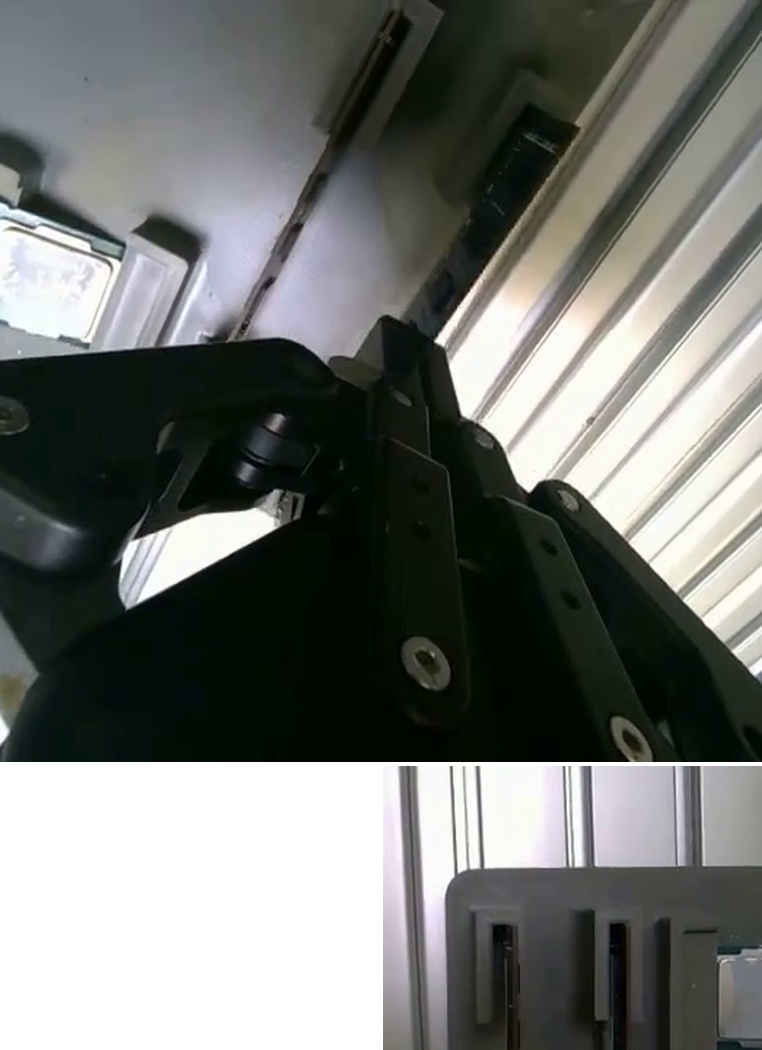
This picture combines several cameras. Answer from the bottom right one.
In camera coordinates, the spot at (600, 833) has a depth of 0.21 meters.
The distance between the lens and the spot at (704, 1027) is 0.20 meters.
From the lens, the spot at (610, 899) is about 0.20 meters away.
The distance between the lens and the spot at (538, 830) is 0.21 meters.
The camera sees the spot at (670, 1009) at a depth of 0.20 meters.
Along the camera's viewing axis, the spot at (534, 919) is 0.19 meters out.
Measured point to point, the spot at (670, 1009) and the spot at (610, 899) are 0.04 meters apart.
